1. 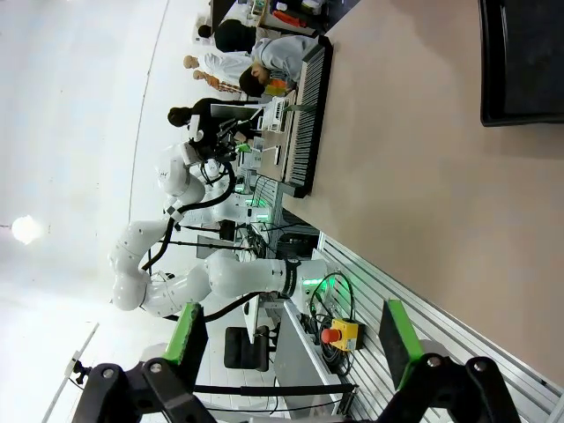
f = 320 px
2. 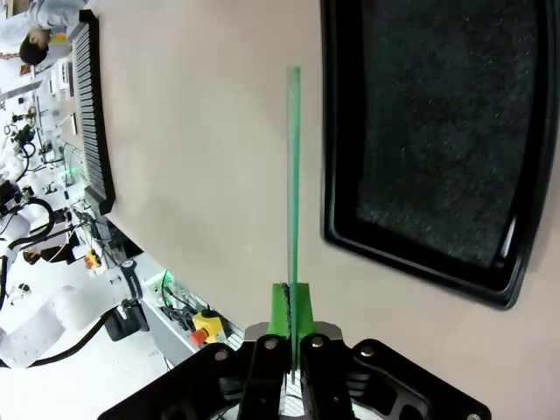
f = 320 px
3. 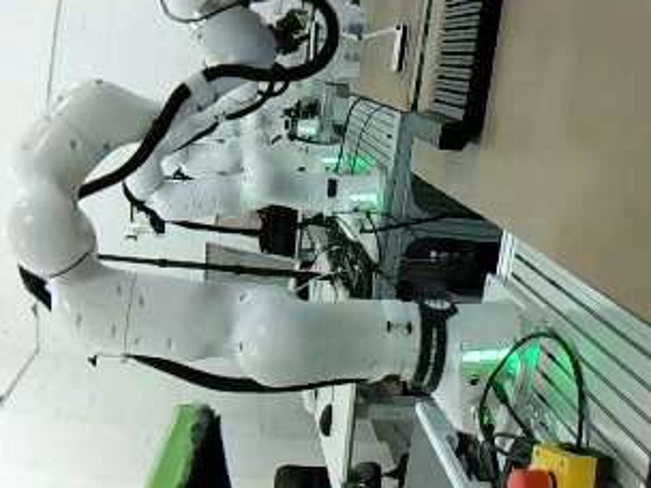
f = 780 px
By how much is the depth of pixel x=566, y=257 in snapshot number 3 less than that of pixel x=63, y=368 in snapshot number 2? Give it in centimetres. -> 188.4 cm.
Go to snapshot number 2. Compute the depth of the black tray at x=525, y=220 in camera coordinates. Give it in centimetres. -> Approx. 13.1 cm.
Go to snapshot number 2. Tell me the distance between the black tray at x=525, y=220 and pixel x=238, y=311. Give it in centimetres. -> Approx. 36.3 cm.
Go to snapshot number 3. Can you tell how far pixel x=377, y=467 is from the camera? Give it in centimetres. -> Approx. 274.8 cm.
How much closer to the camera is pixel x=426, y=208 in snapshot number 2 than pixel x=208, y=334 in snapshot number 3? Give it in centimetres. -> 80.3 cm.
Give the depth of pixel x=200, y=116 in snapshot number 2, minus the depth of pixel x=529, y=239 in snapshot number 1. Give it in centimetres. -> 10.2 cm.
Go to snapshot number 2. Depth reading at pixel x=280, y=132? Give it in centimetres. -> Approx. 25.8 cm.
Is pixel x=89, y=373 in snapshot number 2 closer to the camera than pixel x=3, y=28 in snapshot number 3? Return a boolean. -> True
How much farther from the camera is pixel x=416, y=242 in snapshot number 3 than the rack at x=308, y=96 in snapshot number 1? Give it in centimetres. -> 144.5 cm.
